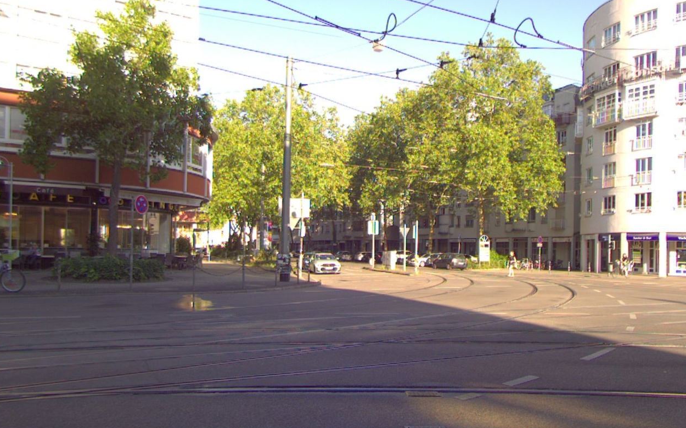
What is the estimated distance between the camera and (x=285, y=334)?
8.73 meters

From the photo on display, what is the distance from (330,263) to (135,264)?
17175mm

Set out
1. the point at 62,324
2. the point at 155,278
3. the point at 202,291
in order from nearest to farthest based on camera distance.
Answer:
the point at 62,324 < the point at 202,291 < the point at 155,278

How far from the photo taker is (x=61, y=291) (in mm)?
16190

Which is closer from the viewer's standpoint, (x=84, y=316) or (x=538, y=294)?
(x=84, y=316)

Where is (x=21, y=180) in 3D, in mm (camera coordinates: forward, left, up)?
(24512, 14444, 1419)

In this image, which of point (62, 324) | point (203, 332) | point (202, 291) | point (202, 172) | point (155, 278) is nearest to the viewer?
point (203, 332)

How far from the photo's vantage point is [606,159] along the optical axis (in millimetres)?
47151

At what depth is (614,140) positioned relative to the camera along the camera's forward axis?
4624 cm

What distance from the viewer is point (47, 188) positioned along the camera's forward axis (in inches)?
982

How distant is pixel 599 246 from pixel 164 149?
49.8 m

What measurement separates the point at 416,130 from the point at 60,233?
35735 millimetres

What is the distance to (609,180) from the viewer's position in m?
46.6

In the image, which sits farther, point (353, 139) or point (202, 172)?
point (353, 139)

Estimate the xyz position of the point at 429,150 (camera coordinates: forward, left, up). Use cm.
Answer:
(5173, -832, 578)

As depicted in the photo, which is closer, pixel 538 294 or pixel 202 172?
pixel 538 294

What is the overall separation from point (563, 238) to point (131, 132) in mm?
53201

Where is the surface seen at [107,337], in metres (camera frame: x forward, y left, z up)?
(8.24, 3.61, -1.82)

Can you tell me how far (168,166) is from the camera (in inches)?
1116

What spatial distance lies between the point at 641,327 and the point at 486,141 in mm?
36192

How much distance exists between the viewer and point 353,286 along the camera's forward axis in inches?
813

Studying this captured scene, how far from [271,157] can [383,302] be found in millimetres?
20058

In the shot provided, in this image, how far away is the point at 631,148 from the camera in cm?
4484
